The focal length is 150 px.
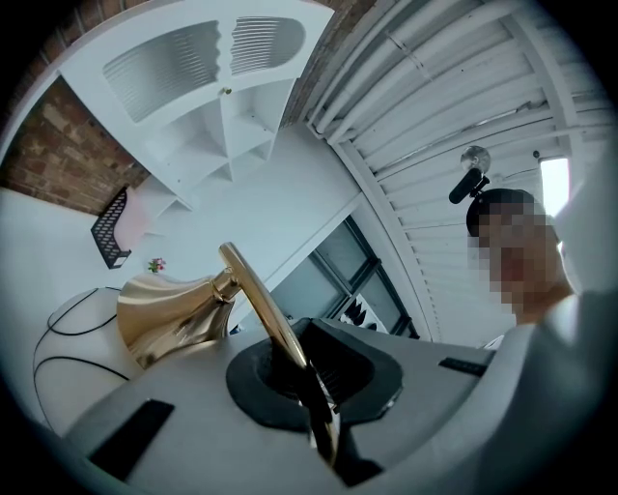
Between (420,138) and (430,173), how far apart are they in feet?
1.114

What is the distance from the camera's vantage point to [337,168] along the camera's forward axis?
1502 mm

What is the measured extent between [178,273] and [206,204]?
1.749 ft

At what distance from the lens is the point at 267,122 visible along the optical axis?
681mm

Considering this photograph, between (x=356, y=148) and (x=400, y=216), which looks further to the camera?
(x=400, y=216)

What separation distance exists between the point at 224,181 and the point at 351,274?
187.1 cm

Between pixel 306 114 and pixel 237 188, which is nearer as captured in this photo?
pixel 237 188

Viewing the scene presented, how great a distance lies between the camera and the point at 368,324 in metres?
2.073

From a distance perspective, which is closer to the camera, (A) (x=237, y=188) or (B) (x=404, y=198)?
(A) (x=237, y=188)

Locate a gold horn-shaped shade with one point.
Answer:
[169, 314]

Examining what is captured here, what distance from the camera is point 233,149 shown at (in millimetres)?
646

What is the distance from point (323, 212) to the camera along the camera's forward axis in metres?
1.408

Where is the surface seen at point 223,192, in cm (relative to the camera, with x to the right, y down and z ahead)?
(-65.0, -39.8, 95.7)

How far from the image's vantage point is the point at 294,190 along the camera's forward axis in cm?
126.2

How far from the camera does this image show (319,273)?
1713mm

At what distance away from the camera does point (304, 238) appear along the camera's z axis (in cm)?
131.6

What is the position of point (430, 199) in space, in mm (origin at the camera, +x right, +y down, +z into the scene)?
(1254, -489, 1241)

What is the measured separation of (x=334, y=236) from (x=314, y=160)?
3.148ft
